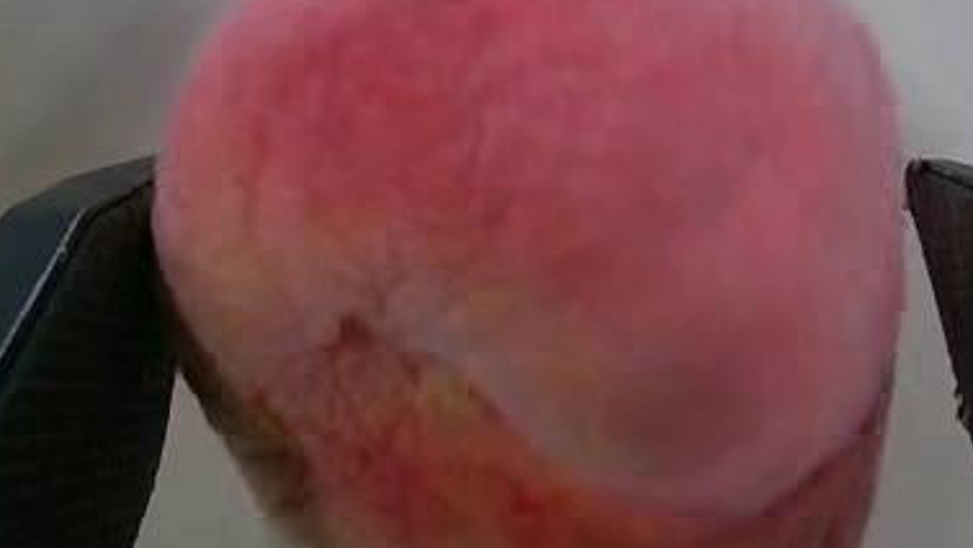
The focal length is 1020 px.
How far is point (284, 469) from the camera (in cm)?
7.4
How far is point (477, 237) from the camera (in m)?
0.064
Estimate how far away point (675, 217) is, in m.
0.065
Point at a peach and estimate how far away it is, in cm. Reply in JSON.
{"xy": [531, 304], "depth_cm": 6.4}
